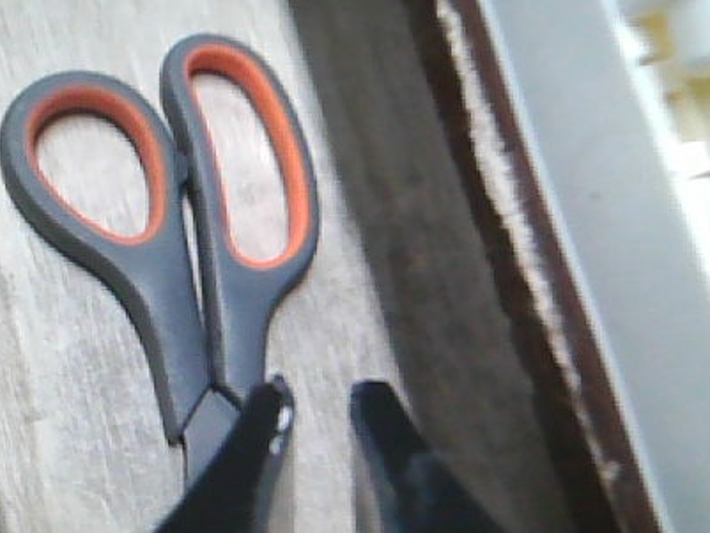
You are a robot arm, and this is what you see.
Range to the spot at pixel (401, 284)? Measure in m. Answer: 0.246
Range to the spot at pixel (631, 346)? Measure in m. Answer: 0.157
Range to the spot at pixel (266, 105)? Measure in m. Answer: 0.235
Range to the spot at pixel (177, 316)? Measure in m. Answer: 0.204
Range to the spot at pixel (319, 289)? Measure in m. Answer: 0.234
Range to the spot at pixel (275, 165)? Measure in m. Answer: 0.237
